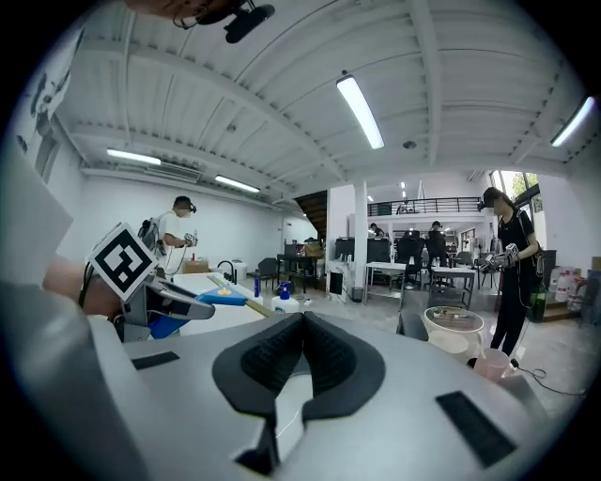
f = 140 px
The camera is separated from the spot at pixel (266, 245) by 590.4cm.
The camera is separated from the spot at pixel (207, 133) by 192.2cm.
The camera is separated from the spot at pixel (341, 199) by 434.0cm.
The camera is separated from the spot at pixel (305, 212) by 530.3cm.
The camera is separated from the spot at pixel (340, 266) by 283.8cm.
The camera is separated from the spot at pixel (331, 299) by 295.2cm.
